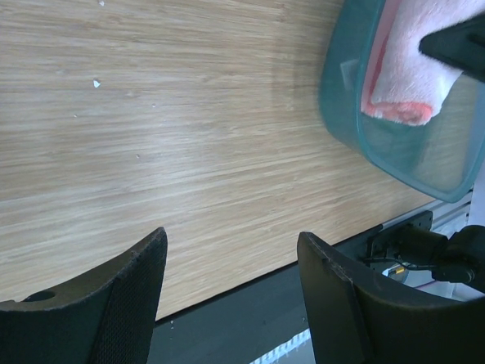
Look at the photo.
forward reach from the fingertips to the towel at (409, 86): 0.17 metres
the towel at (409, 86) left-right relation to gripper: right
